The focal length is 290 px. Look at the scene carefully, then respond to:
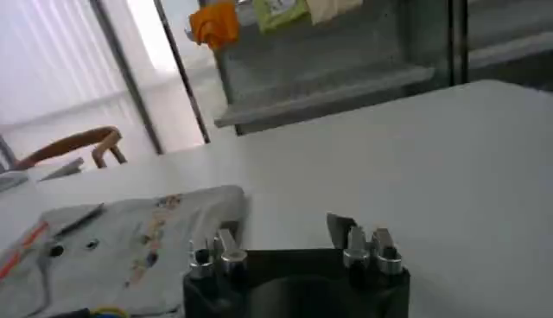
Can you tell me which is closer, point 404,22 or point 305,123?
point 305,123

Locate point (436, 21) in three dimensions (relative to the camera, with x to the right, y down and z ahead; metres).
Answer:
(0.561, -0.512, 1.013)

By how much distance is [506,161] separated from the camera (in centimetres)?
31.3

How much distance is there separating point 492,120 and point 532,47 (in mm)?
931

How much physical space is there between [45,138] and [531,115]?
2706 millimetres

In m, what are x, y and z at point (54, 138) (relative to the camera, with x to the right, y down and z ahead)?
(-1.668, -0.192, 2.098)

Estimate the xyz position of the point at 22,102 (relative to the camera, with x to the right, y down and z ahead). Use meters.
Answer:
(-1.818, -0.440, 2.003)

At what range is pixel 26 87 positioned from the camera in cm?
195.5

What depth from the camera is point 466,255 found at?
0.217 metres

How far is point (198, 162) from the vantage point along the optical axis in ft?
1.939

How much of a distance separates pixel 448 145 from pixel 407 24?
1.175m

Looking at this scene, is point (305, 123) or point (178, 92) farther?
point (178, 92)

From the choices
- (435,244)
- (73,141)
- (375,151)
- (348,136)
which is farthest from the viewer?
(73,141)

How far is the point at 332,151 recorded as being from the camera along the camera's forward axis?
46.4 cm

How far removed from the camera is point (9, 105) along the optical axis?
79.78 inches

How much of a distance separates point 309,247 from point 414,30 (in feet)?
4.425

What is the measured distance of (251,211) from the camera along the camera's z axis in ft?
1.183

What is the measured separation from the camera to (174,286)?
26.0 cm

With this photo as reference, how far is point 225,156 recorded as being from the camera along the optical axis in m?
0.581

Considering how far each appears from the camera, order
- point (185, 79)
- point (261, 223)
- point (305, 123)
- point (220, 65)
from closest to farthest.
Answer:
point (261, 223), point (305, 123), point (185, 79), point (220, 65)

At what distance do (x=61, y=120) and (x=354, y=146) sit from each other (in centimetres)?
232.1

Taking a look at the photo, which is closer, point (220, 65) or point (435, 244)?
point (435, 244)

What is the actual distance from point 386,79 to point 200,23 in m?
0.746
